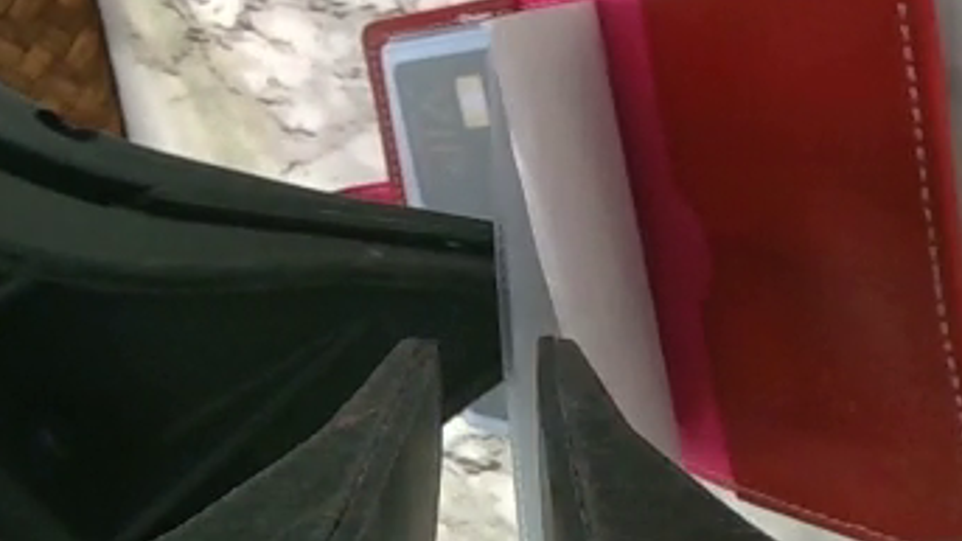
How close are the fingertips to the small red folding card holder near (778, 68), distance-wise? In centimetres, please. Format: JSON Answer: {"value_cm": 7.2}
